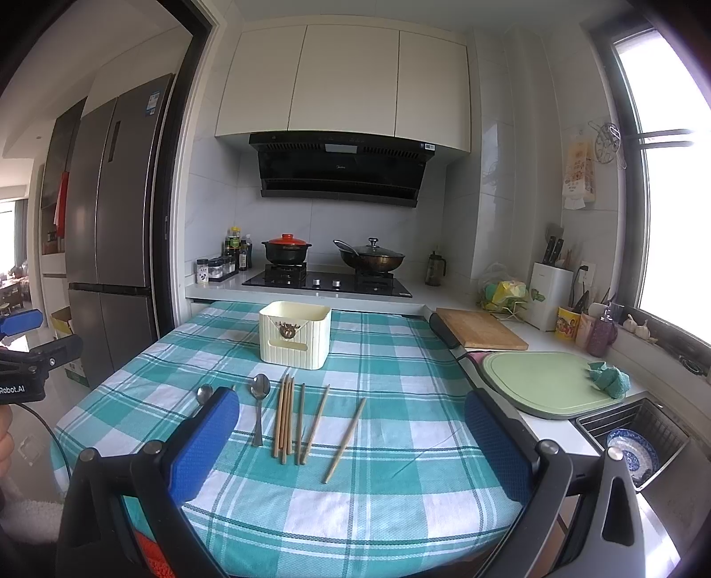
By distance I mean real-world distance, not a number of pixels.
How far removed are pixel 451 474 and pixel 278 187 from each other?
58.75 inches

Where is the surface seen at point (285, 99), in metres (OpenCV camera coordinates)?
(-0.311, -0.986, 0.993)

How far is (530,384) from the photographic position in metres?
0.462

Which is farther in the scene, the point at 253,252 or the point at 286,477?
the point at 253,252

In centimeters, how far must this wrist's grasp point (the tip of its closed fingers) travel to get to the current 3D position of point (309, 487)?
28.3

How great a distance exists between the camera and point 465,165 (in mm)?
1155

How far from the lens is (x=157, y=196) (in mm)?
855

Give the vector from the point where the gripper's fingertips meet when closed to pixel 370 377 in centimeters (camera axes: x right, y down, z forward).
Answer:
(4.5, 12.8, 49.5)

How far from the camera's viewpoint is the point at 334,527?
251 mm

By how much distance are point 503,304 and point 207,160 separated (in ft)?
4.781

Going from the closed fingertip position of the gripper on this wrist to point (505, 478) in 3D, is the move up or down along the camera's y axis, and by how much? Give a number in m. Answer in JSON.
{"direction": "down", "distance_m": 0.024}

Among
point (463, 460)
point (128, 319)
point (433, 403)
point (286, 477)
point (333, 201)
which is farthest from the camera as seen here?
point (333, 201)

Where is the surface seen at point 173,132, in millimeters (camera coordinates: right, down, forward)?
(-729, -722, 776)

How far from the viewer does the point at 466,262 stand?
1.178m

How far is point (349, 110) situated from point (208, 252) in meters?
0.973

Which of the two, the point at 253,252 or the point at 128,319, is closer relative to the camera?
the point at 128,319

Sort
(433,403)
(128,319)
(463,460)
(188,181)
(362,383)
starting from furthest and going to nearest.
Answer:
(128,319), (188,181), (362,383), (433,403), (463,460)

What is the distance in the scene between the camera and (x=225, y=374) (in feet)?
1.852

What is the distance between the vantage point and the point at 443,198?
1492mm

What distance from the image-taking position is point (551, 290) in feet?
2.640

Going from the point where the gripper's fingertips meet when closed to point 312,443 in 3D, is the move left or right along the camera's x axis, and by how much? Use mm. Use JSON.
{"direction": "left", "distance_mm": 63}

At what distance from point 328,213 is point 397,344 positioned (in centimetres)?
100.4

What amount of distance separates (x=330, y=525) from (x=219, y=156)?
150.7cm

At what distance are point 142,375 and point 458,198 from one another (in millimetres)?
1494

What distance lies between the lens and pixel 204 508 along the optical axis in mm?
237

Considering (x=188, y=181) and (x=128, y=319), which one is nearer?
(x=188, y=181)

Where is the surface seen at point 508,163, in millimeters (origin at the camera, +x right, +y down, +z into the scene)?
(728, -662, 976)
